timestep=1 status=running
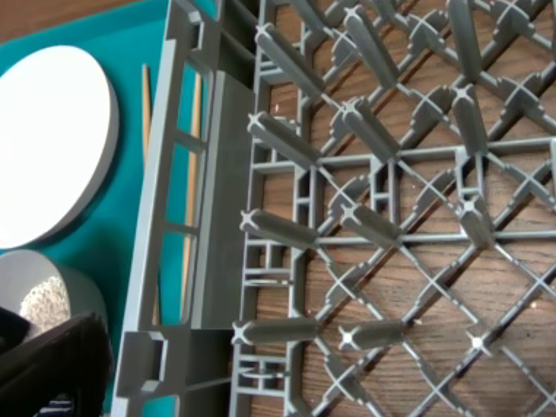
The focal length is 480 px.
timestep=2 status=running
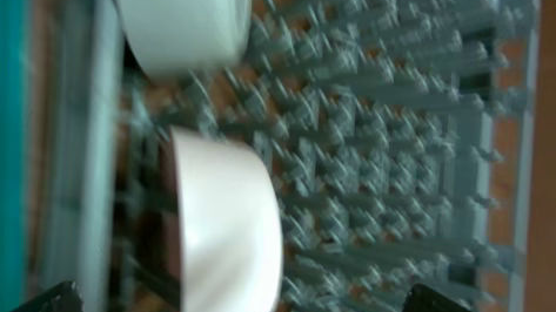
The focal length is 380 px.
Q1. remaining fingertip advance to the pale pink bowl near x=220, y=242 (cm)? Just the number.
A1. 6

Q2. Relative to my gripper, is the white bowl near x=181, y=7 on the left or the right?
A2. left

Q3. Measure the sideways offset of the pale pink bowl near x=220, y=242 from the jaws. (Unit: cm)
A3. 1 left

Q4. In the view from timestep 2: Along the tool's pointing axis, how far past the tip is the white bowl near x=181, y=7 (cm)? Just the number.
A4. 11

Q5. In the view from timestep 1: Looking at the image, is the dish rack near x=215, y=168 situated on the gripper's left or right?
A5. left

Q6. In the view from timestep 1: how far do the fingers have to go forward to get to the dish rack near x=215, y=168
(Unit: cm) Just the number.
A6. 19

